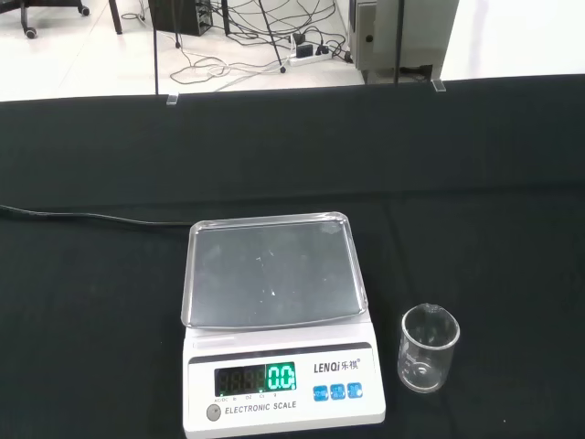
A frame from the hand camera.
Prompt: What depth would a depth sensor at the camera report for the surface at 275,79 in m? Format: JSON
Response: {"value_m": 2.71}

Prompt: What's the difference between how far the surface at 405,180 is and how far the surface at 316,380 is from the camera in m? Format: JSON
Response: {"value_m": 0.30}

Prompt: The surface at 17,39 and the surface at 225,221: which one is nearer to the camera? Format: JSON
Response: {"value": "surface at 225,221"}

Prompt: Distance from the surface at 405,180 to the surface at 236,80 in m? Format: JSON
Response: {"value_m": 2.03}

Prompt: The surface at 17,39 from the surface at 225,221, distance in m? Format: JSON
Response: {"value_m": 2.94}

